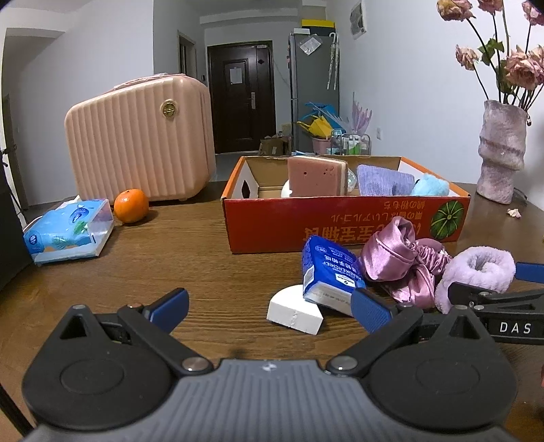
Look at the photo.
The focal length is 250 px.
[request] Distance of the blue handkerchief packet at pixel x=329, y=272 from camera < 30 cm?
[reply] Yes
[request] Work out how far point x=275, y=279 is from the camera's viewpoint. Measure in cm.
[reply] ~25.7 cm
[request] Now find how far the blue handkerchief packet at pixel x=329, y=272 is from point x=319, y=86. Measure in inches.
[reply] ~115.5 in
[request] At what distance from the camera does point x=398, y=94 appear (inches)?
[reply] ~49.4 in
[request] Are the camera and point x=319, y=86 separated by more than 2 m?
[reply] Yes
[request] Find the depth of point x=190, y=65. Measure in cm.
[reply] ~320.1 cm
